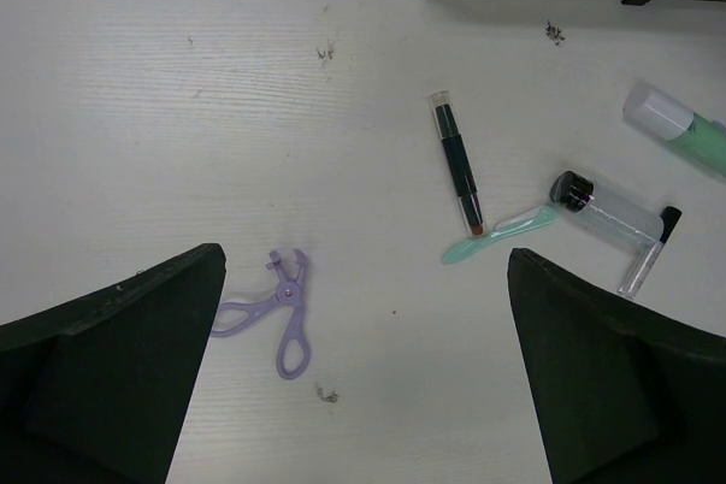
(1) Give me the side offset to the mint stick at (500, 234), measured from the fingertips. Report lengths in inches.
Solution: For the mint stick at (500, 234): 4 inches to the right.
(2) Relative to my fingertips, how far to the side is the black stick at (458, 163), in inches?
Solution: Roughly 3 inches to the right.
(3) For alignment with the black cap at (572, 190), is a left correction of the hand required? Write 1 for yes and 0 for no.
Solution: 0
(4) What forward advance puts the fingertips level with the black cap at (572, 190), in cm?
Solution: About 16 centimeters.
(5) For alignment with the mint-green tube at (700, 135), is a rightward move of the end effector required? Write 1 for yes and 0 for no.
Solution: 1
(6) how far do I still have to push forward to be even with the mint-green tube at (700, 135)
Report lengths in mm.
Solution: 213 millimeters from the fingertips.
